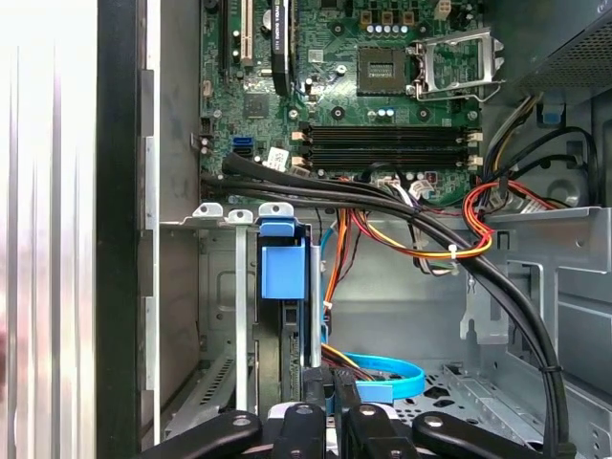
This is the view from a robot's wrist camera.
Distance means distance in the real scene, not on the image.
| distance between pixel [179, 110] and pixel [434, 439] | 0.27 m |
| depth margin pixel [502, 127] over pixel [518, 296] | 0.10 m |
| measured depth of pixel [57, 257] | 0.35 m |
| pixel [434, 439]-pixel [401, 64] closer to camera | pixel [434, 439] |
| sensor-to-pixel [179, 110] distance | 0.28 m |
